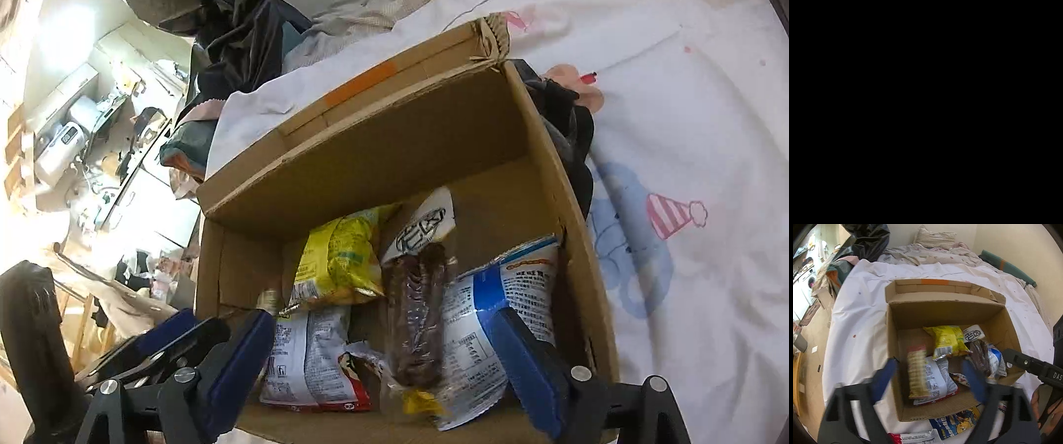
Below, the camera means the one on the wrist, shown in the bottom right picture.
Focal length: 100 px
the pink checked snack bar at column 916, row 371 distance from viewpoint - 7 in
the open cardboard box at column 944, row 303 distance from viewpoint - 7 in
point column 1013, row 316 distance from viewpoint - 14 in
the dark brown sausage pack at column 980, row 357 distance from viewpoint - 8 in
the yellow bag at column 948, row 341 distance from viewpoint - 8 in
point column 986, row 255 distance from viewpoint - 37 in
